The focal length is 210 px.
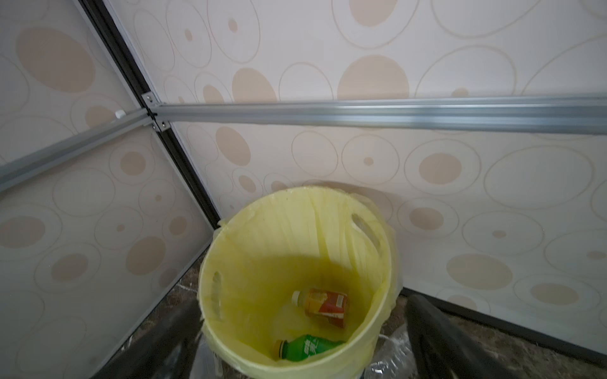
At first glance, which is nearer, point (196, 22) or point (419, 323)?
point (419, 323)

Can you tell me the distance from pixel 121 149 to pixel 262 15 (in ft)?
1.525

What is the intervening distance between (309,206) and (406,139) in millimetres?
200

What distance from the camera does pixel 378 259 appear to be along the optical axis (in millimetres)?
324

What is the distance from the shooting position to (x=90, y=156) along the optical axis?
1.562 ft

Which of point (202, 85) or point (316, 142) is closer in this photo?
point (316, 142)

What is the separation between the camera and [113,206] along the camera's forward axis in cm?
52.7

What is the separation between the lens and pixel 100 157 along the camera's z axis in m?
0.490

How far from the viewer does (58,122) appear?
0.427 m

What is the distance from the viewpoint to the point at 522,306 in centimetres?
42.8

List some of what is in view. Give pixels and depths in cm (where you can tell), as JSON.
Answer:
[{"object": "green bottle", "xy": [306, 348]}, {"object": "amber bottle", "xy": [323, 303], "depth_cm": 46.6}]

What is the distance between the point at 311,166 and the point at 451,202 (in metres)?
0.265

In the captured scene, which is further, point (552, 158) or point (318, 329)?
point (318, 329)

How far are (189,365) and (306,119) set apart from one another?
324 millimetres

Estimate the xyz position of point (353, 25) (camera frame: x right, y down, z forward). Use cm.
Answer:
(6.5, -19.9, 27.8)

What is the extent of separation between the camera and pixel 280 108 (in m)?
0.369

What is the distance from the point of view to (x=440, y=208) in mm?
385

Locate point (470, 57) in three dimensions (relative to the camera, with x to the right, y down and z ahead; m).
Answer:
(0.195, -0.142, 0.247)
